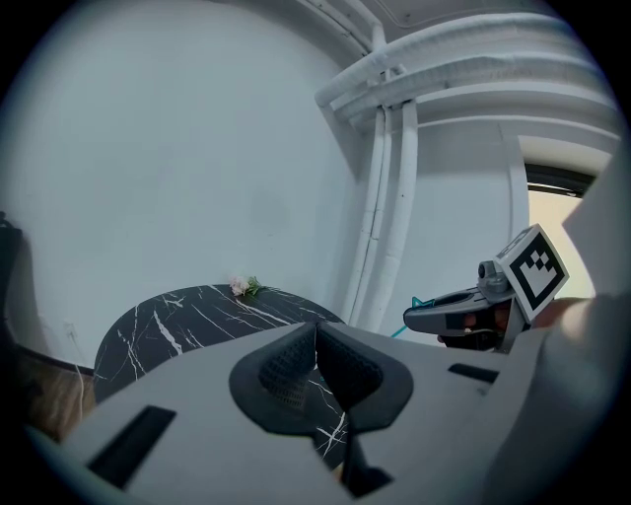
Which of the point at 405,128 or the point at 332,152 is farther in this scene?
the point at 332,152

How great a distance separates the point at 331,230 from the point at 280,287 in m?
0.57

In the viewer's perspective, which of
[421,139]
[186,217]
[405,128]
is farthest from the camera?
[421,139]

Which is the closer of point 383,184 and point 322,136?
point 383,184

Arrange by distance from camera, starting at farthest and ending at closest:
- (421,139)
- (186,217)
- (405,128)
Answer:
(421,139) > (405,128) > (186,217)

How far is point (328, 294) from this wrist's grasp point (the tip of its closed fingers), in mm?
1205

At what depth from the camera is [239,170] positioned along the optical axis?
666mm

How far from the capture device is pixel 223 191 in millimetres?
646

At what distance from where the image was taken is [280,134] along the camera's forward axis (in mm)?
743

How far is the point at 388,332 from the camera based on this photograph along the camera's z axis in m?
0.89

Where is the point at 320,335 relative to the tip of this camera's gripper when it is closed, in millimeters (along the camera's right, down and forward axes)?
(-4, 7, -13)

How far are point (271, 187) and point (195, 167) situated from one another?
0.41m

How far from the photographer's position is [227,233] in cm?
70.1

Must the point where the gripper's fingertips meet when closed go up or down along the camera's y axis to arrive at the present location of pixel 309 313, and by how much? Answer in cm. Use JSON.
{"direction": "down", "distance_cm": 22.9}

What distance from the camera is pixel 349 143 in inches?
42.51

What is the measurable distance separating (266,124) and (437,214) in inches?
44.30

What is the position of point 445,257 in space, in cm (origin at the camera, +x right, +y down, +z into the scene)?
(73.2, 3.9, 68.9)

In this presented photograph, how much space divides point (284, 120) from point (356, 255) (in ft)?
3.13

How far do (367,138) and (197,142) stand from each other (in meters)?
1.31

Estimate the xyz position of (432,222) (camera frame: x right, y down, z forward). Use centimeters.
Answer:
(70.0, -17.2, 75.6)

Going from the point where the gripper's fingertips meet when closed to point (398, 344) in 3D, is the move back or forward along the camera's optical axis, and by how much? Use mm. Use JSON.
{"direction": "back", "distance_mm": 43}

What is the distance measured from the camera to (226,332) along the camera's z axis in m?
0.40

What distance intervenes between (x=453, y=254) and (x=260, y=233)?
1.09m

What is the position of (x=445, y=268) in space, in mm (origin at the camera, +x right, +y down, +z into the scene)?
(729, 100, 684)

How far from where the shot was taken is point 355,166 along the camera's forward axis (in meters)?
1.17

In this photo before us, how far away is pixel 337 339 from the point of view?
0.273 ft

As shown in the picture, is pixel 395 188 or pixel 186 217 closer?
pixel 186 217
